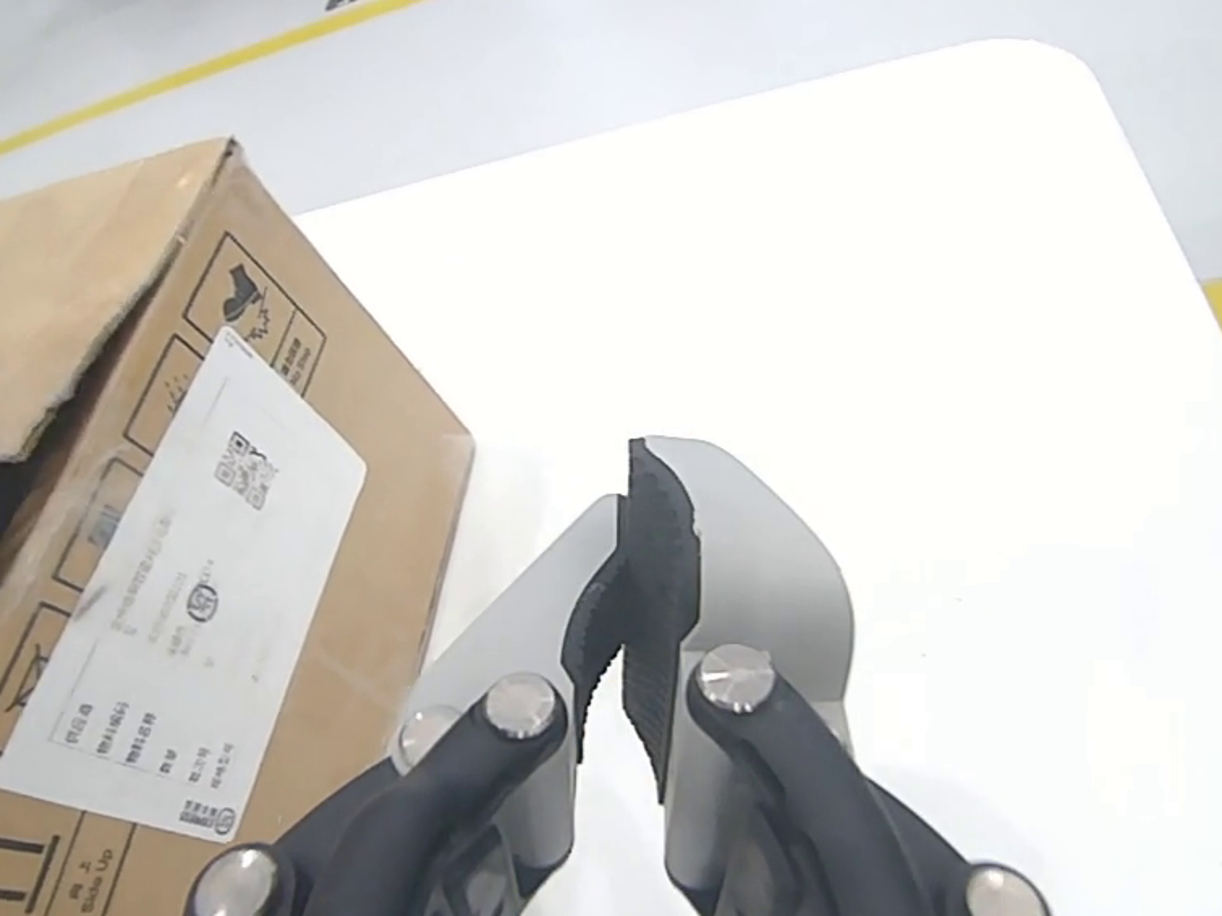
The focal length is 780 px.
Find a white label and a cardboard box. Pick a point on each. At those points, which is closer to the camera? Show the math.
White label: pixel (152, 711), depth ≈ 20.2 cm
Cardboard box: pixel (52, 528), depth ≈ 17.9 cm
Compare the depths: 17.9 < 20.2
Answer: cardboard box
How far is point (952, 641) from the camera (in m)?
0.255
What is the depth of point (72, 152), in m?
2.141
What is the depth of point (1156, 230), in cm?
30.5
